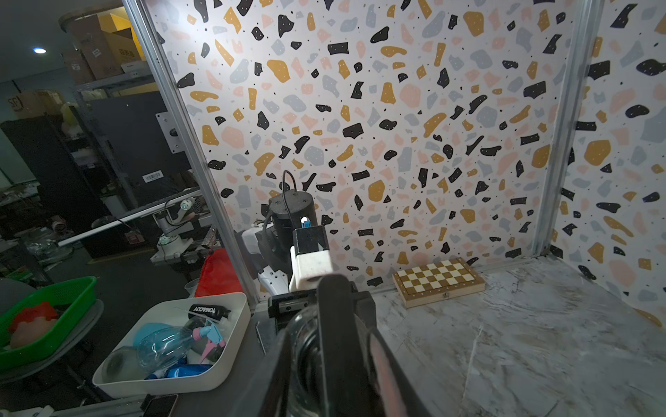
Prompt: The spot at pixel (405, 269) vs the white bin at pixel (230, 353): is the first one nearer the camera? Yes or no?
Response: No.

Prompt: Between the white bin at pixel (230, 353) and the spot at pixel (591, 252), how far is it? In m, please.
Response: 1.04 meters.

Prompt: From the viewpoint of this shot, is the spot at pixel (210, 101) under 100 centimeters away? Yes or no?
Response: Yes.

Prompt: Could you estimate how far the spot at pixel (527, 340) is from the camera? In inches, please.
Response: 22 inches.

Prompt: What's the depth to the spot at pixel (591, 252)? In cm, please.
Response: 66 centimeters.

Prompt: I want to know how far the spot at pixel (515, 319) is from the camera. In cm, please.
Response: 60 centimeters.

